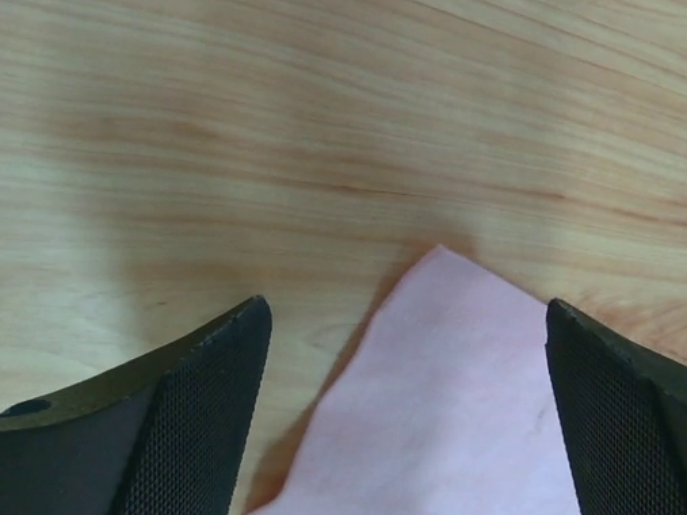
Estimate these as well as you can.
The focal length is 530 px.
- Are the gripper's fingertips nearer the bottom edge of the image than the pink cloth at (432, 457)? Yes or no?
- No.
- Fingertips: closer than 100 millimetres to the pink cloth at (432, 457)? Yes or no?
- Yes.
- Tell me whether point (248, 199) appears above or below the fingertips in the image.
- Above.
